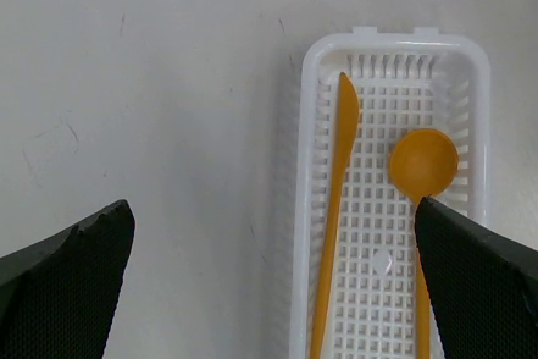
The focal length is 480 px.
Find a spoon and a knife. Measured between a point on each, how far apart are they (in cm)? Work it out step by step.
Spoon: pixel (423, 174), depth ≈ 29.0 cm
Knife: pixel (332, 222), depth ≈ 30.4 cm
Gap across the image ≈ 6.3 cm
Depth gap = 30.4 - 29.0 = 1.4 cm
Distance = √(gap across the image² + depth gap²) = √(6.3² + 1.4²) = 6.5 cm
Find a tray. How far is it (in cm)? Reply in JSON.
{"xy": [298, 222], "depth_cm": 27.4}
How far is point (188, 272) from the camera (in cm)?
32.1
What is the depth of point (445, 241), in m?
0.122
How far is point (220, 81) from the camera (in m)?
0.327
